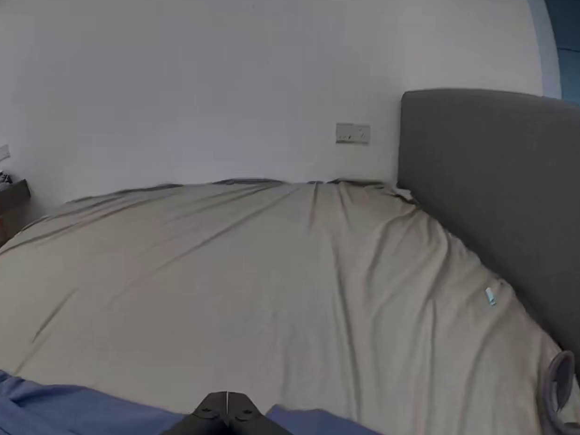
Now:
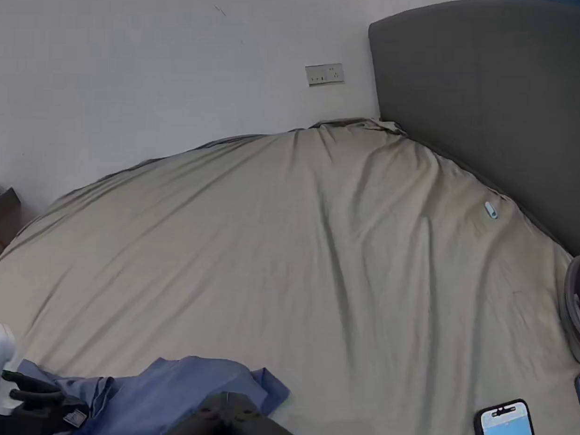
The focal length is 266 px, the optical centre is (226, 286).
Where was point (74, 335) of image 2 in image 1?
[84, 362]
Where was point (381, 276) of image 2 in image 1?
[388, 354]
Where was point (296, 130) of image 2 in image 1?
[315, 183]
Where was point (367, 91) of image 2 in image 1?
[389, 156]
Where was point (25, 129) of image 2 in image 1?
[50, 125]
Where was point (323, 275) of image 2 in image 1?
[337, 347]
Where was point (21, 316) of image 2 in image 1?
[22, 325]
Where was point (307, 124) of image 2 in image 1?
[327, 178]
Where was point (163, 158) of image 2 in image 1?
[182, 186]
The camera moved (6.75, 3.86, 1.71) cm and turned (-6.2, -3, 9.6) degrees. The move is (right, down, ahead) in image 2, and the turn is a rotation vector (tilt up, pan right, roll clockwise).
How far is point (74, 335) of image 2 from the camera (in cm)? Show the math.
In image 1: (84, 362)
Lens distortion: too large to triangulate
Depth: about 43.0 cm
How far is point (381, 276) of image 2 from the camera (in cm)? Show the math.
In image 1: (388, 354)
Lens distortion: too large to triangulate
Depth: about 35.0 cm
